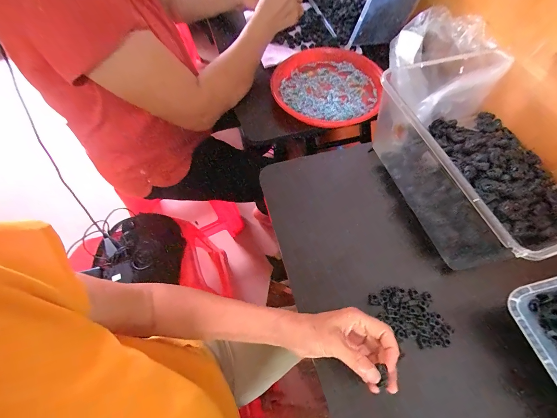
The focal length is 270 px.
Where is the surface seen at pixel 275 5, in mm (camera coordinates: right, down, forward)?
(-7, -427, 563)

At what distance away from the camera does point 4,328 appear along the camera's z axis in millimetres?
172

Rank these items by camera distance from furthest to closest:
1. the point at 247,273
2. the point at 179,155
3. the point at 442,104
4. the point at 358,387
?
the point at 247,273 → the point at 179,155 → the point at 358,387 → the point at 442,104

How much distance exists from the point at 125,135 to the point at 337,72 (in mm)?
488

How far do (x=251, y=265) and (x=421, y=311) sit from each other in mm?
926

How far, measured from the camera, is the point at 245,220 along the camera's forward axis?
122.4cm

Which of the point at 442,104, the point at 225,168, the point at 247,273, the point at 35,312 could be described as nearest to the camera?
the point at 35,312

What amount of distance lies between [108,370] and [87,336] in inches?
1.30

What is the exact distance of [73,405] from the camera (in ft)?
0.601

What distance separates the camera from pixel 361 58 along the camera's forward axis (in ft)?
1.981

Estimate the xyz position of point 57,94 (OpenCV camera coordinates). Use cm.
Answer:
(-40.9, -21.2, 49.4)

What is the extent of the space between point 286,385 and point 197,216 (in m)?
0.840

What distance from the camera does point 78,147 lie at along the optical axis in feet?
2.238

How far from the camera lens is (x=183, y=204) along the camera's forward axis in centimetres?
122.3

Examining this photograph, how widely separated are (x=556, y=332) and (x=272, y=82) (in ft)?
1.944

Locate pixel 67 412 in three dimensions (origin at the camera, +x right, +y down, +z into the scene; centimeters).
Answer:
(-14.0, 13.6, 17.8)

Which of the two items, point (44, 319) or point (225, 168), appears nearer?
point (44, 319)

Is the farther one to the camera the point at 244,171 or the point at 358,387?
the point at 244,171

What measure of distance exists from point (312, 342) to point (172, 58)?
0.551 m

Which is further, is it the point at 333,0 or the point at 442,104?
the point at 333,0

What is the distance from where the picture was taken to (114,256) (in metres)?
0.653

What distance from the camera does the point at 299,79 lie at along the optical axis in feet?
1.967

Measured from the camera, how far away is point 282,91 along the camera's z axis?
0.581 metres
